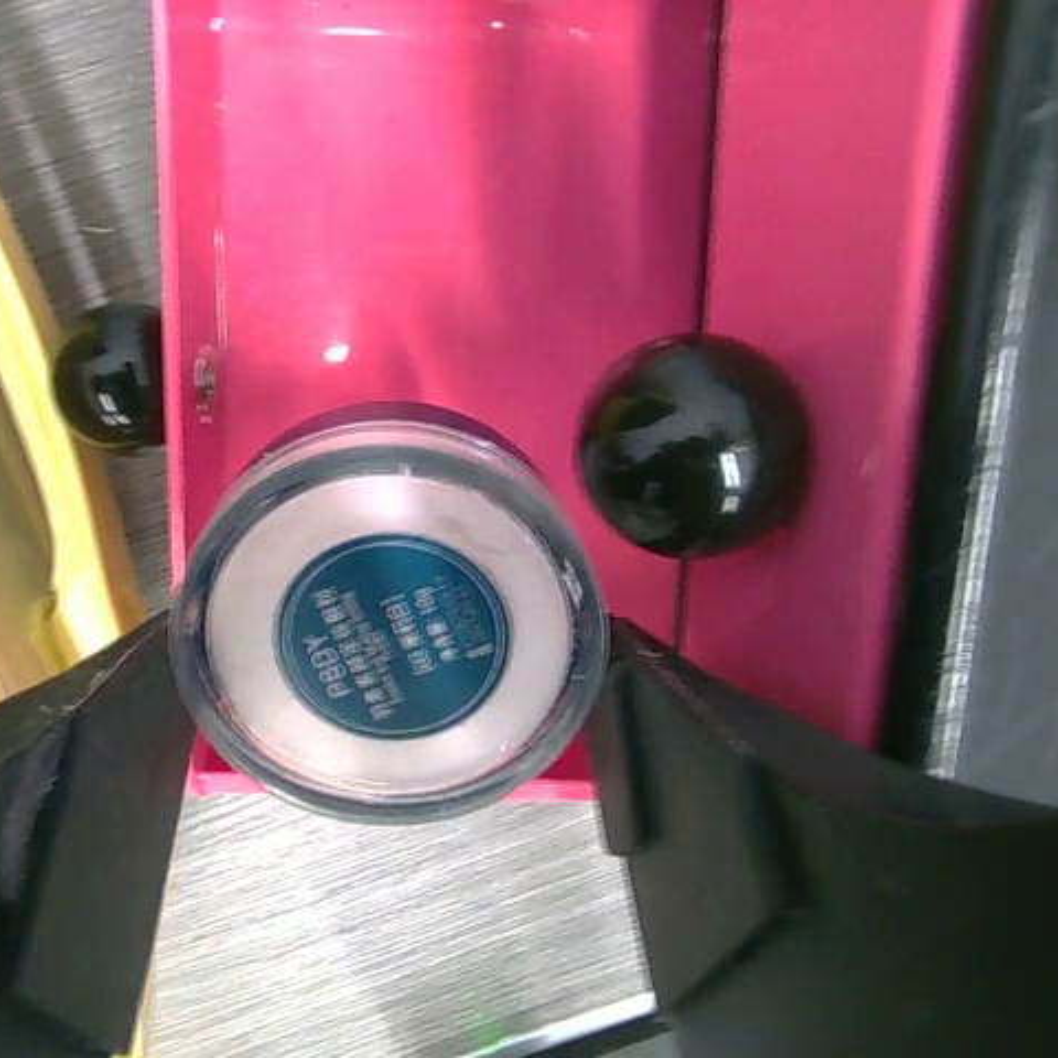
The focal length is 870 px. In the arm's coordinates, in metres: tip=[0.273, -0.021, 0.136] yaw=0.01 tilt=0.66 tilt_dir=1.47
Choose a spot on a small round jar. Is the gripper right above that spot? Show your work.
Small round jar: pixel (391, 629)
Where the gripper would land: (394, 632)
Gap right in the image ≈ -0.003 m
Gap up in the image ≈ 0.012 m
Image right, in the arm's axes = (cos(yaw), sin(yaw)) = (cos(0.01), sin(0.01)) = (1.000, 0.010)
Image up, in the arm's axes = (-sin(yaw), cos(yaw)) = (-0.010, 1.000)
Move = gap right · image right + gap up · image up = -0.003 · (1.000, 0.010) + 0.012 · (-0.010, 1.000) = (-0.003, 0.012) m
New position = tip + move = (0.273, -0.021) + (-0.003, 0.012) = (0.270, -0.009) m
Length of the move = √((-0.003)² + 0.012²) = 0.012 m
Lined up (within 0.02 m)? 0.012 < 0.02, so yes
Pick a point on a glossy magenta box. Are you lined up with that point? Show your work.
Glossy magenta box: pixel (448, 203)
Where the gripper would land: (394, 632)
Gap right in the image ≈ 0.017 m
Gap up in the image ≈ 0.080 m
Image right, in the arm's axes = (cos(yaw), sin(yaw)) = (cos(0.01), sin(0.01)) = (1.000, 0.010)
Image up, in the arm's axes = (-sin(yaw), cos(yaw)) = (-0.010, 1.000)
Move = gap right · image right + gap up · image up = 0.017 · (1.000, 0.010) + 0.080 · (-0.010, 1.000) = (0.016, 0.080) m
New position = tip + move = (0.273, -0.021) + (0.016, 0.080) = (0.289, 0.059) m
Length of the move = √(0.016² + 0.080²) = 0.082 m
Lined up (within 0.02 m)? 0.082 ≥ 0.02, so no
